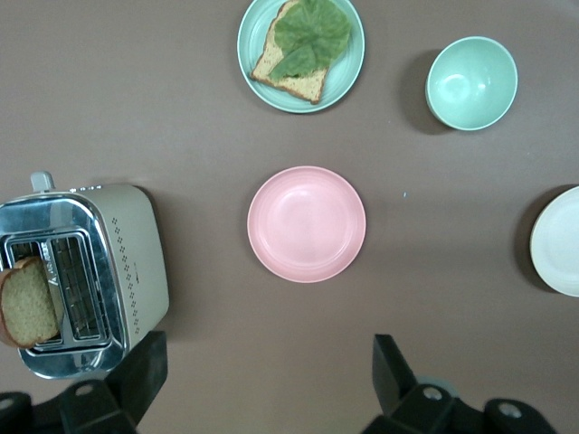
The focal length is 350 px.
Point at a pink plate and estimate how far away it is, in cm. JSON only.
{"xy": [306, 219], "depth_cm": 61.2}
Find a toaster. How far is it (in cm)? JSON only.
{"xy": [93, 234], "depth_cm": 44.0}
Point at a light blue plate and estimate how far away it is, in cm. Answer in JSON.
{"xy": [256, 32], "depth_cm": 55.5}
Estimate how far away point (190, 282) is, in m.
0.633
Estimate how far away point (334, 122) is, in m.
0.585
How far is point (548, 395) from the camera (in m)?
0.657
